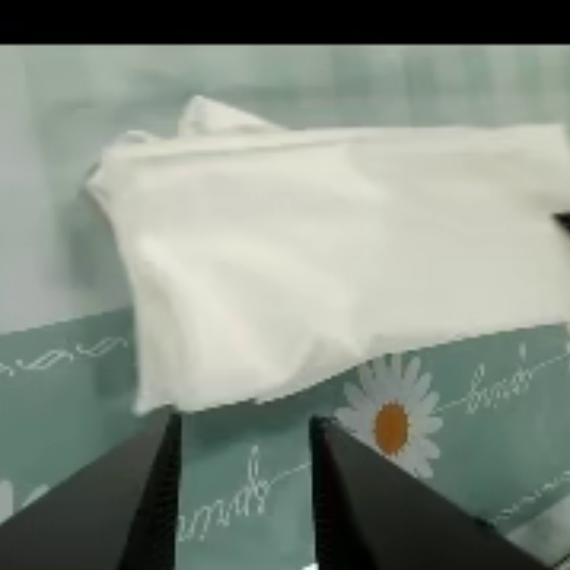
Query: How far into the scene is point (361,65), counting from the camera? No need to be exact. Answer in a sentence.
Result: The photo places point (361,65) at a depth of 23 in.
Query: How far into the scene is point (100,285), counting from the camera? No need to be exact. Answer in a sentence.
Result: The photo places point (100,285) at a depth of 17 in.
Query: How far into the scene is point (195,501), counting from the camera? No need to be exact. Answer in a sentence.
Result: The photo places point (195,501) at a depth of 18 in.
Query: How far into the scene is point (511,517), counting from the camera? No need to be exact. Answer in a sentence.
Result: The photo places point (511,517) at a depth of 26 in.
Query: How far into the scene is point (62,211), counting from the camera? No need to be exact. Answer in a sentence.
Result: The photo places point (62,211) at a depth of 17 in.
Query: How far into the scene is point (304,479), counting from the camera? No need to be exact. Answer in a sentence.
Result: The photo places point (304,479) at a depth of 20 in.
